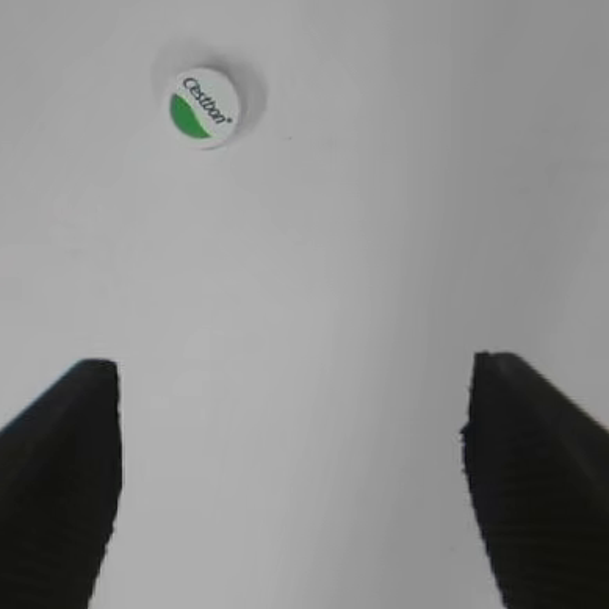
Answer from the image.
The distance from the camera to the white cap is 0.28 m.
The white cap has a width of 0.03 m.
